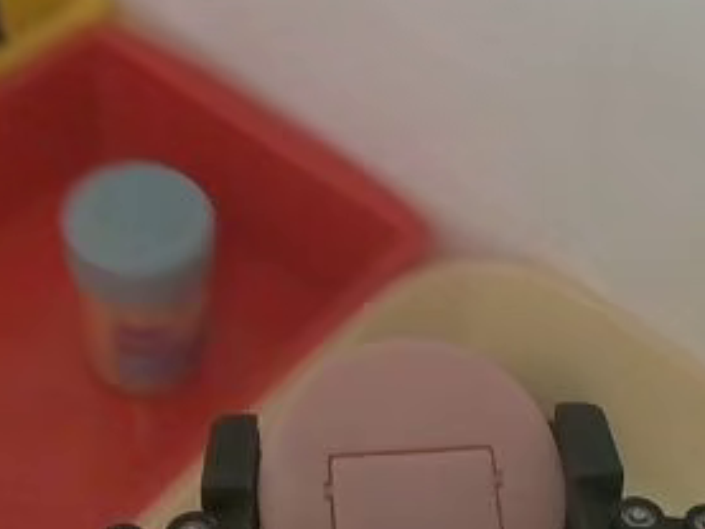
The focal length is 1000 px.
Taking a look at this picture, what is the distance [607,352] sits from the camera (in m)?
0.349

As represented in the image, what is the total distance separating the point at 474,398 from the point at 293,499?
0.034m

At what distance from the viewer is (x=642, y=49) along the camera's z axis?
30.7cm

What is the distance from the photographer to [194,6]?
0.414 meters

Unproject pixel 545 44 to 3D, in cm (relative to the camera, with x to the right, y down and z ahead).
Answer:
(6.4, -7.3, 33.0)

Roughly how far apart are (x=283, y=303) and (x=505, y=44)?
0.144 m

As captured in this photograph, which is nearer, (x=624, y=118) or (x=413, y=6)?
(x=624, y=118)

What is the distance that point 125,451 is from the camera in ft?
1.213

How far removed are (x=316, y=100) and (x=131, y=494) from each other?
168 millimetres

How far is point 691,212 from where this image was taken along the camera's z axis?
1.081ft

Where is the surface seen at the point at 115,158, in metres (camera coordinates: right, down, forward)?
(-0.106, -0.047, 0.449)

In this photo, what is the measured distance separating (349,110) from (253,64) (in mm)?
47

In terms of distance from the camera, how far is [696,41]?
0.957 ft

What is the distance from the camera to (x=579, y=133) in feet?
1.122

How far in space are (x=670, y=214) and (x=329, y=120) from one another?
0.464 feet

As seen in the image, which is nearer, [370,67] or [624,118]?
[624,118]

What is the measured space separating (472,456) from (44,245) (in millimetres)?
301

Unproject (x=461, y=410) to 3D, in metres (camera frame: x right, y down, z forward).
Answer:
(0.018, 0.024, 0.167)

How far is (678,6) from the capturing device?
28.9 centimetres

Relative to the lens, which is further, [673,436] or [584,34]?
[673,436]

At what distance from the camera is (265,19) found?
0.396 m
